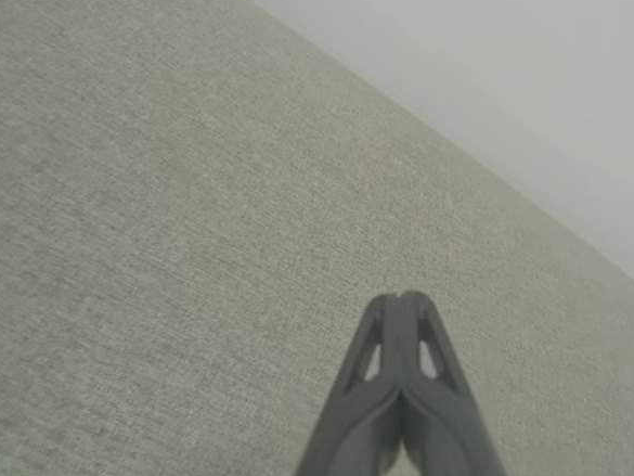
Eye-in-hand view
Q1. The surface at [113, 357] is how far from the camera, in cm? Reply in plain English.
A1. The surface at [113, 357] has a depth from the camera of 19.0 cm.

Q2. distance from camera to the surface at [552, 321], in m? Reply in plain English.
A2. Relative to the camera, the surface at [552, 321] sits at a depth of 0.331 m.

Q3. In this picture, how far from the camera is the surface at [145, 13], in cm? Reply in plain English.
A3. The range from the camera to the surface at [145, 13] is 34.0 cm.

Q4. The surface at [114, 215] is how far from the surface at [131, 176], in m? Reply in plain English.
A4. A straight line from the surface at [131, 176] to the surface at [114, 215] would be 0.025 m long.

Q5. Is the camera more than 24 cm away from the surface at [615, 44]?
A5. Yes

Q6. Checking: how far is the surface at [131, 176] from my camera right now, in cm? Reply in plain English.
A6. Measured from the camera, the surface at [131, 176] is 24.5 cm away.

